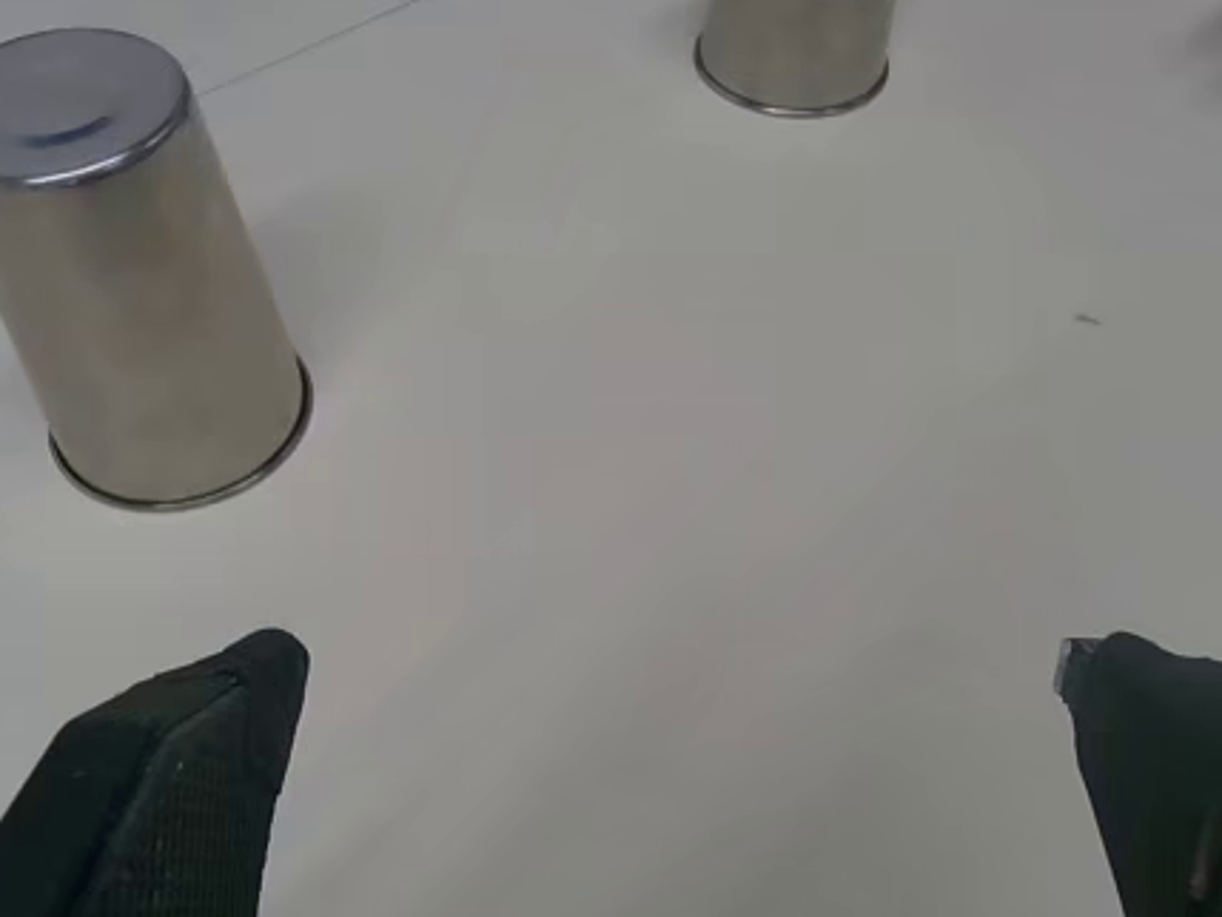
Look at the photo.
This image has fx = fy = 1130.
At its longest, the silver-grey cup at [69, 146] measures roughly 9.9 cm.
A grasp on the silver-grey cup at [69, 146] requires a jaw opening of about 5.0 cm.
